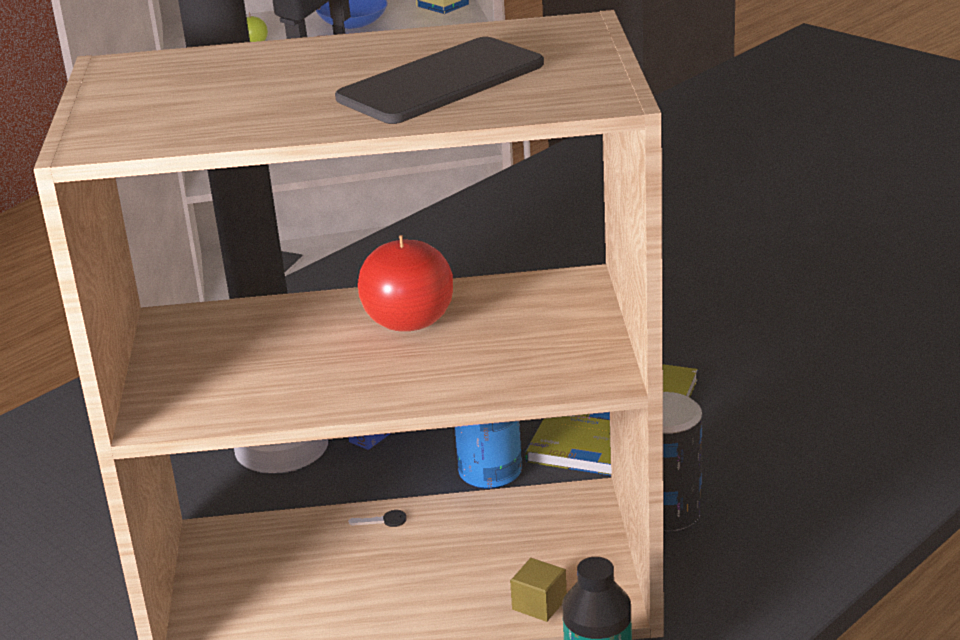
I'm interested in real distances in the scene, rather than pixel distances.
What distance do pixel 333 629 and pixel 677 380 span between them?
51.0 cm

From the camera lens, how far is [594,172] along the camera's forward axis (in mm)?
2226

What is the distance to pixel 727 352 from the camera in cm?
179.6

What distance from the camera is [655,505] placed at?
132.4cm

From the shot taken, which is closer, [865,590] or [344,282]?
[865,590]

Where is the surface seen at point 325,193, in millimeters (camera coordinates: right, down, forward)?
(-335, -274, 3448)

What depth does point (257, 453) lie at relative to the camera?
5.356 feet

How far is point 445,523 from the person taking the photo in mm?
1537

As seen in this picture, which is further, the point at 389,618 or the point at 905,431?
the point at 905,431

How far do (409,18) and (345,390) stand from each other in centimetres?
194.6

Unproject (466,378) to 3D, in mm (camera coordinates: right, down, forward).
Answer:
(-11, 48, 1309)

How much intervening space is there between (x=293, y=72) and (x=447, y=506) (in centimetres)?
49.6

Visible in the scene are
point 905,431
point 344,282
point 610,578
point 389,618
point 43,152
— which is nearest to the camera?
point 43,152

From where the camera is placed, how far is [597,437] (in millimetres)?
1642

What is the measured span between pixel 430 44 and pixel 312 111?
0.153m

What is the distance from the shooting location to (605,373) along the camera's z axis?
1.302 m

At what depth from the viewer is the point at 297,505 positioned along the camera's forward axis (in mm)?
1597
